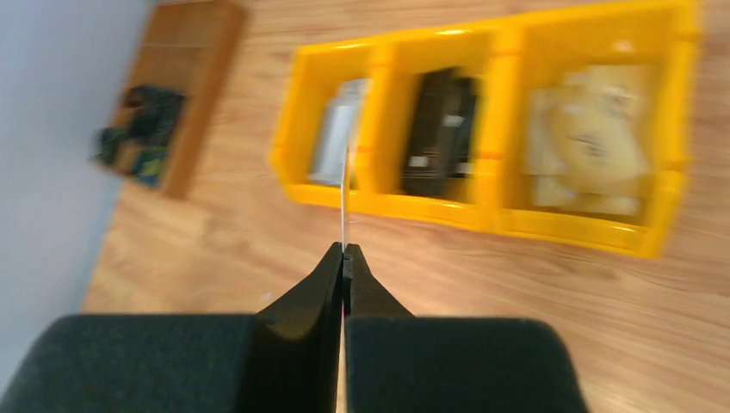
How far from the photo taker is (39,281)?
703mm

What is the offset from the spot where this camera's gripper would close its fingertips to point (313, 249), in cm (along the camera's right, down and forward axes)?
(-5.4, 3.6, 31.5)

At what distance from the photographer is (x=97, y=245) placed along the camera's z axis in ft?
2.52

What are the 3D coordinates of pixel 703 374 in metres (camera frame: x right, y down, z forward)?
(0.243, 0.121, 0.262)

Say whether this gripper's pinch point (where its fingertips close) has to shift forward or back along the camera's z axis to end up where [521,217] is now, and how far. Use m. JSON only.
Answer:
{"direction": "forward", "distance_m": 0.156}

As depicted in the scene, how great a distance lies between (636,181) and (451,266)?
0.17 m

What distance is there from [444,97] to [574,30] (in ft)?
0.41

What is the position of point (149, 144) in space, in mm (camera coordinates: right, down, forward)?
(-343, -96, 594)

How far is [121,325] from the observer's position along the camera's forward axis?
33 mm

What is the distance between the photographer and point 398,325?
33 millimetres

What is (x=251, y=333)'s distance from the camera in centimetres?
3.4

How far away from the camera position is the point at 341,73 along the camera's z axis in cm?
45.3

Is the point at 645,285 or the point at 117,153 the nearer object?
the point at 645,285

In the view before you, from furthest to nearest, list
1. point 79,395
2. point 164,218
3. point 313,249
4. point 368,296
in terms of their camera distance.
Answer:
point 164,218, point 313,249, point 368,296, point 79,395

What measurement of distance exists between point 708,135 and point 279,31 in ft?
1.81

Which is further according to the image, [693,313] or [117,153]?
[117,153]

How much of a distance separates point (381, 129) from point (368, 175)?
0.158 ft

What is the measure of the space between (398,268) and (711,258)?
25.6 centimetres

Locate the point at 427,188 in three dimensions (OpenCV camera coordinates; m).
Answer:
(0.067, -0.016, 0.377)

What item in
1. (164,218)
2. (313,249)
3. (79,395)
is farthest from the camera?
(164,218)

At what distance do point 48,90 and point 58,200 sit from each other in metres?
0.20

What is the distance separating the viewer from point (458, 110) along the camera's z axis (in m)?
0.37

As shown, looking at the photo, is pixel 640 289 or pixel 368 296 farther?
pixel 640 289

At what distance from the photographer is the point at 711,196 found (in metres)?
0.28

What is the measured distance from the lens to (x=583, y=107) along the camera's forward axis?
0.33 m

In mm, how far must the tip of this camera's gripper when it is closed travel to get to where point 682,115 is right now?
243

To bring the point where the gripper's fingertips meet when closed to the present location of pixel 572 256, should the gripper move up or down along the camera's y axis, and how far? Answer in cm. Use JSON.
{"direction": "down", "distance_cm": 2.6}
